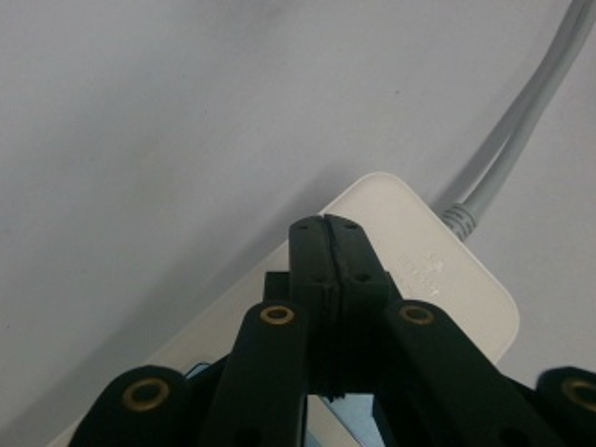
Q1. what's the real distance pixel 207,235 to pixel 112,92
A1. roughly 6.9 centimetres

Q2. Depth estimate for pixel 341,172, please.
A2. roughly 16.4 centimetres

Q3. Length of the straight line joining pixel 67,54 and pixel 341,172?
A3. roughly 11.9 centimetres

Q4. Tell me the distance between the camera and pixel 149,218.
A4. roughly 14.4 centimetres

Q5. In this picture, how far from the camera is pixel 17,38?
A5. roughly 15.4 centimetres

